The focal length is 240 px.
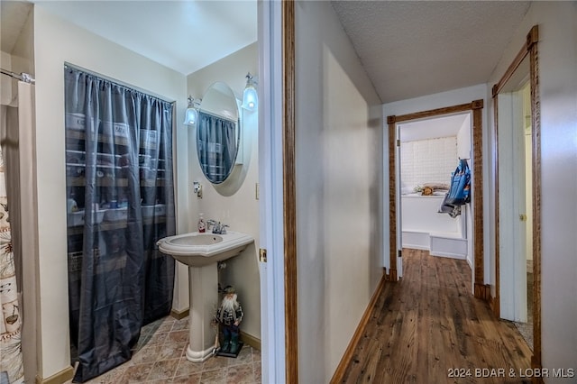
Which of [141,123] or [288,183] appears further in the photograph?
[141,123]

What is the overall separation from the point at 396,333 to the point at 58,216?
2628 millimetres

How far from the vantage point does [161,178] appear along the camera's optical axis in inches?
86.6

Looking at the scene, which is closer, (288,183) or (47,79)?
(288,183)

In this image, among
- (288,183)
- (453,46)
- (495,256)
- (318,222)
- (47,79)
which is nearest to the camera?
(288,183)

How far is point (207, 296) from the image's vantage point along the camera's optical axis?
180cm

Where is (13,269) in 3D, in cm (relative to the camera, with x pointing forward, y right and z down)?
(111, -128, 36)

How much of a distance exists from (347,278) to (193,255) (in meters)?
1.06

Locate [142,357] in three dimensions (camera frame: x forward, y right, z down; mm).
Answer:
(1762, -1073, 1219)

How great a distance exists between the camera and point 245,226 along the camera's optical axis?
1.95 metres

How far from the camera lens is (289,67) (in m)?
1.01

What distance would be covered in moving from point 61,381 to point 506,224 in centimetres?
354

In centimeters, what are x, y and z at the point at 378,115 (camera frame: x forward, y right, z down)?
(281, 106, -90)

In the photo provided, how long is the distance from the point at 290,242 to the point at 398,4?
5.12 ft

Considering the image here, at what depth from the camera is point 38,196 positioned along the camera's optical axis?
1471 millimetres

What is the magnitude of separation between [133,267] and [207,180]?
0.91 m

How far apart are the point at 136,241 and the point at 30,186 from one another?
2.45ft

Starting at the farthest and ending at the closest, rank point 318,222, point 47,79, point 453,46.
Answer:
point 453,46 → point 47,79 → point 318,222

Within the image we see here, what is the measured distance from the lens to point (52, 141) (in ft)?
5.07

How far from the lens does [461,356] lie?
1.69 m

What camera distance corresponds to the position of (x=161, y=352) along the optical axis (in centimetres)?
182

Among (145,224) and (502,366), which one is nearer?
(502,366)

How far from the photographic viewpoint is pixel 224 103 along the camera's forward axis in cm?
205
